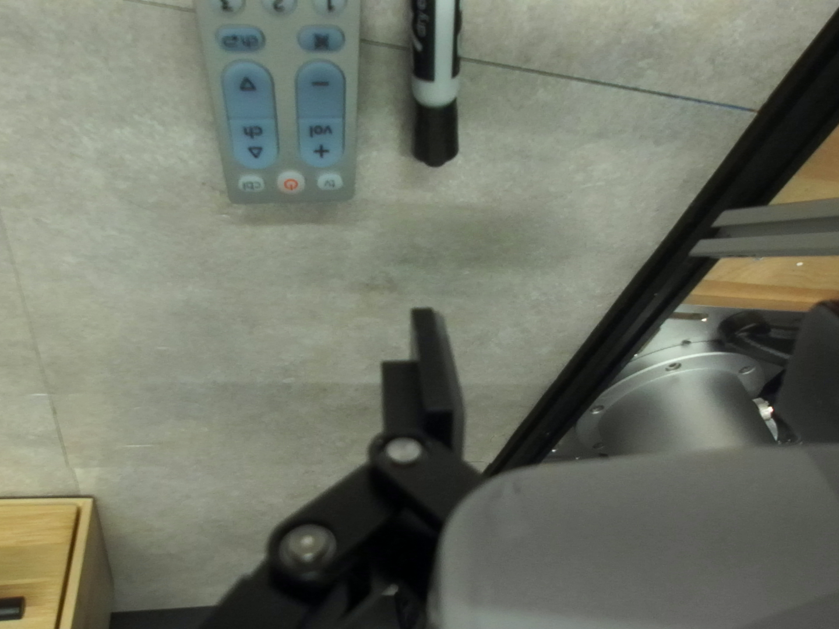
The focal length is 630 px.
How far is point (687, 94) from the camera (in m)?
0.243
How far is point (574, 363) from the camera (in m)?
0.382
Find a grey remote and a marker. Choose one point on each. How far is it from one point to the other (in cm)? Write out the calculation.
Grey remote: at (287, 117), depth ≈ 20.6 cm
Marker: at (436, 70), depth ≈ 20.4 cm
Gap in the image plane ≈ 5.1 cm
Depth gap = 20.6 − 20.4 = 0.2 cm
Total distance = √(gap in the image plane² + depth gap²) = √(5.1² + 0.2²) = 5.1 cm
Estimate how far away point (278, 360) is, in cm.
34.3
